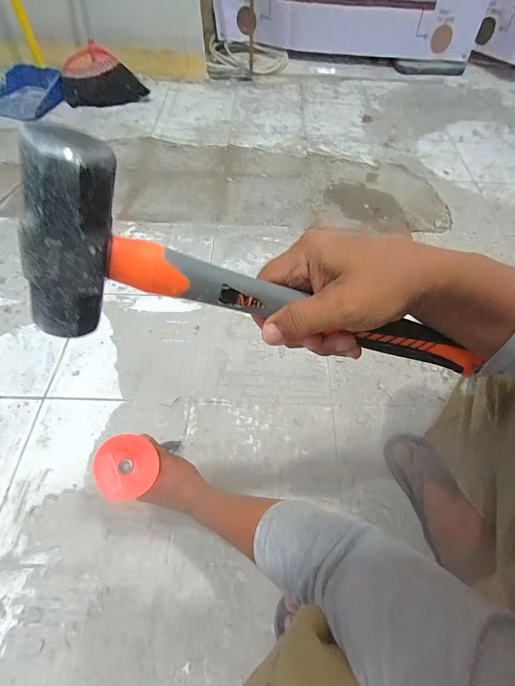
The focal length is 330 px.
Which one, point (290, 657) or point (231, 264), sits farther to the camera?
point (231, 264)

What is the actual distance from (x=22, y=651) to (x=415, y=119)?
202.2 cm

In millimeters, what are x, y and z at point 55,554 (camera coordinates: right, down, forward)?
(-329, 354, 535)

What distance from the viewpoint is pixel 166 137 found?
138.9 cm

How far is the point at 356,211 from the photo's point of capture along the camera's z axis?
44.35 inches

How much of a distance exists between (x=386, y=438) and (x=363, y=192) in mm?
905

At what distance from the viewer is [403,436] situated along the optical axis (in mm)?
641

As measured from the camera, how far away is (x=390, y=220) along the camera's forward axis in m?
1.081

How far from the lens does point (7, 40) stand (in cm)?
158.8

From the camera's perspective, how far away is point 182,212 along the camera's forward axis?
3.664ft

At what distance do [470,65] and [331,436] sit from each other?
227.3cm

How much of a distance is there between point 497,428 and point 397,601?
0.348m

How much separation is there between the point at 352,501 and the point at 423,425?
0.224 m

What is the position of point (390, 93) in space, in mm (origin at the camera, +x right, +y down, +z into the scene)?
(640, -1154, 1652)

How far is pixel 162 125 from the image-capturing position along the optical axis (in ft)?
4.682

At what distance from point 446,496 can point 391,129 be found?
148.4 centimetres

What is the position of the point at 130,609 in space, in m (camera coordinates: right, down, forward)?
(-0.193, 0.414, 0.485)

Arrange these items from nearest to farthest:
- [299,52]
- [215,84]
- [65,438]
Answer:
1. [65,438]
2. [215,84]
3. [299,52]

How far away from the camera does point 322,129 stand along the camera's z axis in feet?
4.699

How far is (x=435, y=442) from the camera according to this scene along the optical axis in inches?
21.63

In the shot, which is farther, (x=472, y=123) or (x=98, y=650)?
(x=472, y=123)

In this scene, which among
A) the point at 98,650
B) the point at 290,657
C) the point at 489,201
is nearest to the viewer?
the point at 290,657

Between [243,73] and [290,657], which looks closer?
[290,657]
